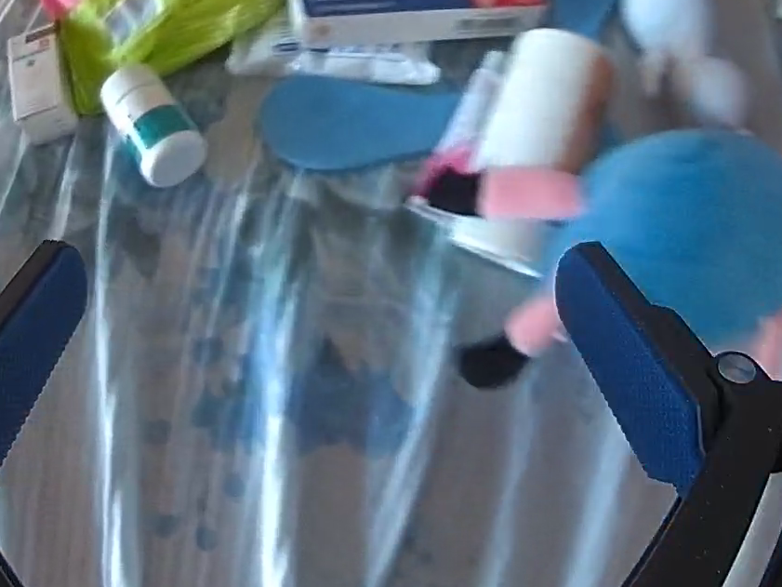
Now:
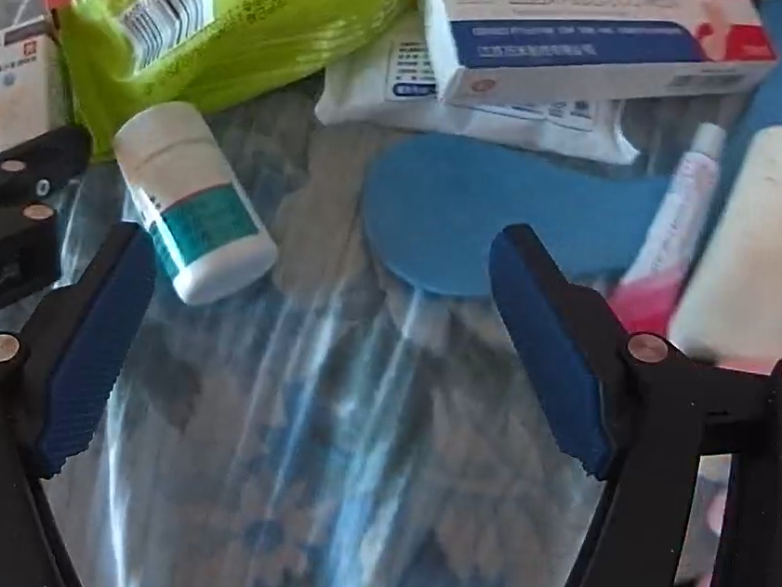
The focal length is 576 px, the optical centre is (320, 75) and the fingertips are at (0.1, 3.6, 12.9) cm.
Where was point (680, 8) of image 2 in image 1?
out of view
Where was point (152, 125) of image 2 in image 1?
[124, 77]
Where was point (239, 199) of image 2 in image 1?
[181, 114]
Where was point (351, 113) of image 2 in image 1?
[251, 67]
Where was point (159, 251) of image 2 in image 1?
[132, 152]
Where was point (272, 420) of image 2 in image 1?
[209, 264]
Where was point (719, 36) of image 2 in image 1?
out of view
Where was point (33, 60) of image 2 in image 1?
[46, 49]
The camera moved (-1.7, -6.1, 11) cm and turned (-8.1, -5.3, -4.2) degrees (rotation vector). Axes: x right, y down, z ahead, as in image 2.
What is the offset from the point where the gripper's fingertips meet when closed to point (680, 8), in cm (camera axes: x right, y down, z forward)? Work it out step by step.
Same point in image 1: out of view, so can't triangulate
Depth ≈ 16.7 cm
Right of the camera ≈ 12.2 cm
Down from the camera ≈ -2.3 cm
Offset = (right, down, depth) - fingertips = (12.2, -2.3, 16.7) - (0.1, 3.6, 12.9) = (12.1, -5.9, 3.8) cm
Between the fingers? no
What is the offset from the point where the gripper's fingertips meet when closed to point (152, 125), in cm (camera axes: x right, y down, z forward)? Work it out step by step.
Same point in image 1: (124, 77)
Lens distortion: small
With the camera's turn undone = (124, 77) rotated by (8.1, 5.3, 4.2) degrees = (183, -16)
Parallax in y = -16 - 125 = -141 px
Pixels from centre = -16 - 75 = -91 px
Depth = (focal length · move down - pixels from centre · move ahead) / parallax = (576 · (-6.1) - (-91) · 11) / (-141) = (-3513.6 - (-1001)) / (-141) = -2512.6 / (-141) = 17.8 cm
Right of the camera ≈ -5.4 cm
Down from the camera ≈ 1.6 cm
Offset = (right, down, depth) - fingertips = (-5.4, 1.6, 17.8) - (0.1, 3.6, 12.9) = (-5.5, -2.0, 4.9) cm
Between the fingers? no
